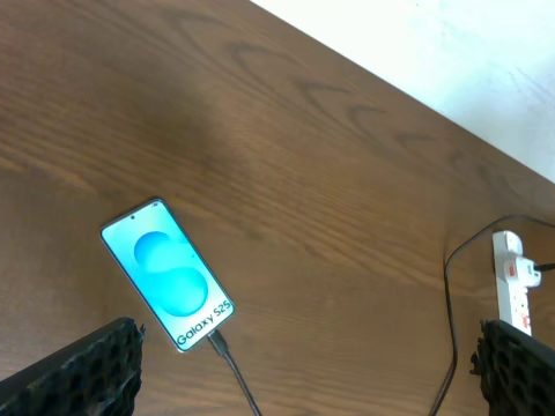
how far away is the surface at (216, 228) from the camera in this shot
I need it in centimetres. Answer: 43.4 centimetres
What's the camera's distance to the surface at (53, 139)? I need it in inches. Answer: 15.0 inches
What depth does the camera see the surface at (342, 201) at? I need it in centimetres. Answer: 53.2 centimetres
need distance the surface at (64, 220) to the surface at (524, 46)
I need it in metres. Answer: 0.662 metres
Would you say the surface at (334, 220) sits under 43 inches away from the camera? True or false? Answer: true
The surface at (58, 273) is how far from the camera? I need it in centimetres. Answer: 35.3 centimetres
